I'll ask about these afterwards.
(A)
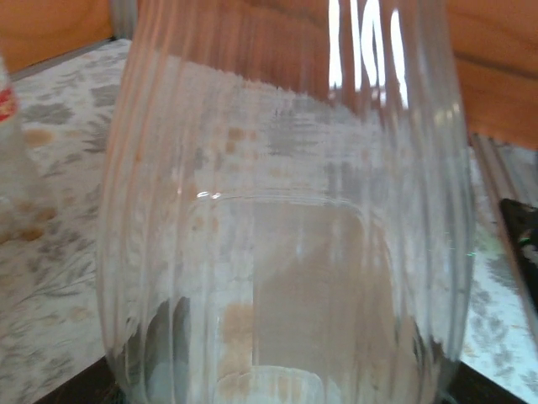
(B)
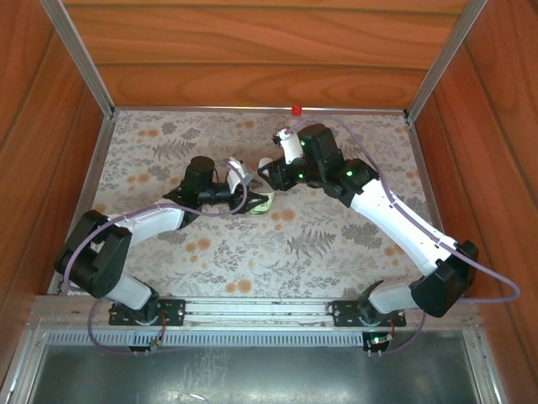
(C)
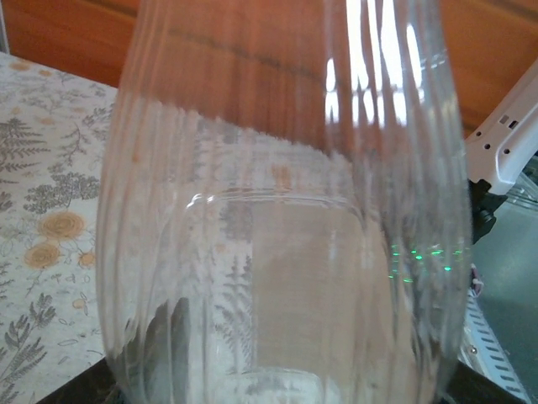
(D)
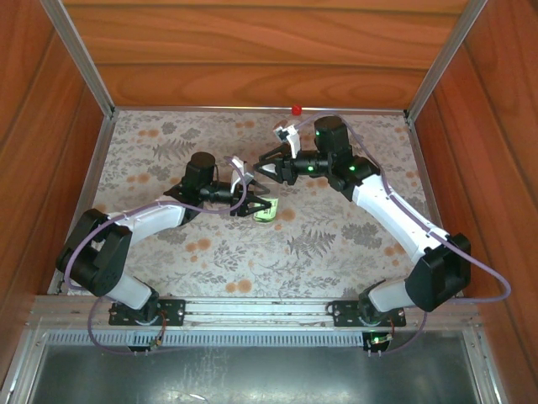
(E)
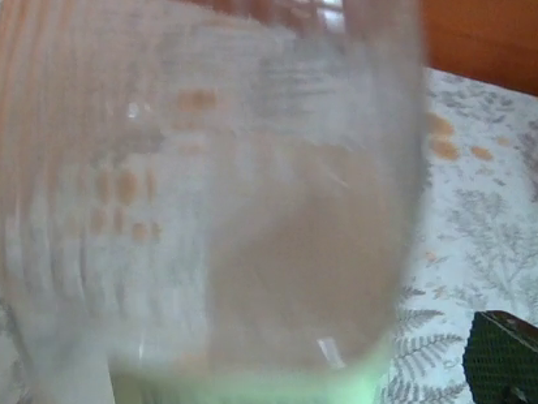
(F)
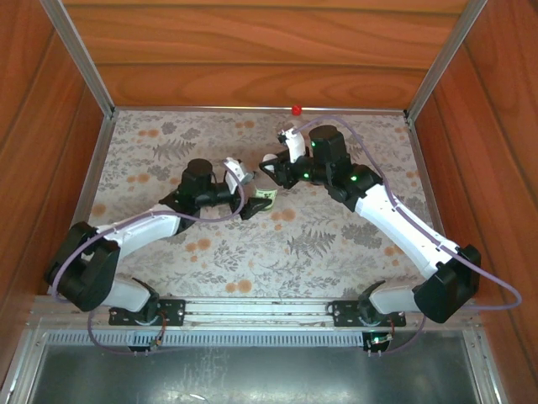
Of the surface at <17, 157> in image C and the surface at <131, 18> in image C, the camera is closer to the surface at <17, 157> in image C.
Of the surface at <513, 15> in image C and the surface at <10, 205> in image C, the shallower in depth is the surface at <10, 205> in image C.
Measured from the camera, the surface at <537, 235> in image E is 0.437 m away.
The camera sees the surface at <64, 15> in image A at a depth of 0.574 m.
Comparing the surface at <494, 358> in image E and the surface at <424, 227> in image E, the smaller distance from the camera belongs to the surface at <494, 358> in image E.
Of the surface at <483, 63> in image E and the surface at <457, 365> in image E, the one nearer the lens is the surface at <457, 365> in image E.
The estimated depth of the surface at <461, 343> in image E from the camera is 0.348 m.
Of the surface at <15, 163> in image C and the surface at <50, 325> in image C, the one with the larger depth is the surface at <15, 163> in image C.
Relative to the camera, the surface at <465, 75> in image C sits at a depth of 0.585 m.
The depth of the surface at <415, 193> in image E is 0.441 m.
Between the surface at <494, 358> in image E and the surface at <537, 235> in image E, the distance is 0.388 m.
